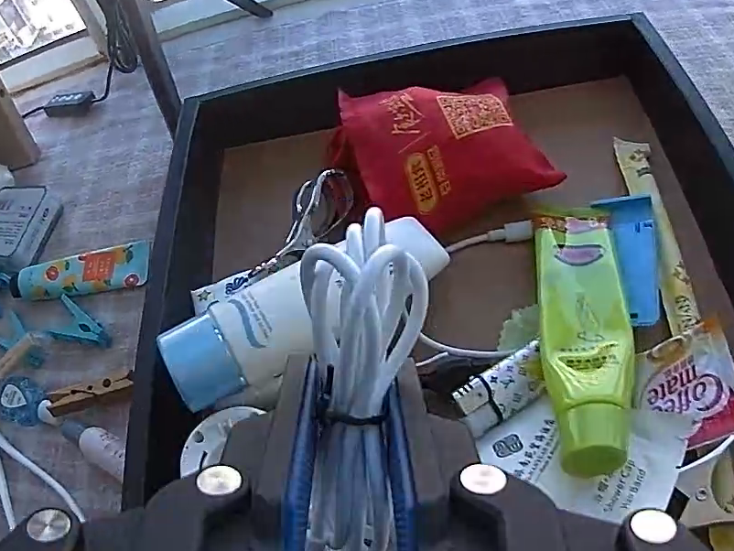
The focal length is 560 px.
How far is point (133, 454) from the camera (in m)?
0.227
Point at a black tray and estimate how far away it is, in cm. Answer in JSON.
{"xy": [305, 101], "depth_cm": 37.2}
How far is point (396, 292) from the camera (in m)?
0.106
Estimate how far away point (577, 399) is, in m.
0.196
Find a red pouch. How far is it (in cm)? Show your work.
Location: (427, 155)
Edge pixels: (338, 167), (540, 151)
Size in the image = sqrt((540 - 338)^2 + (167 - 151)^2) = 203 px
Physical size ≈ 11.5 cm
Distance = focal length * physical size / size in the image = 560 * 11.5 / 203 = 31.7 cm
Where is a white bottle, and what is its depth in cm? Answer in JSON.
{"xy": [239, 344], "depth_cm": 23.7}
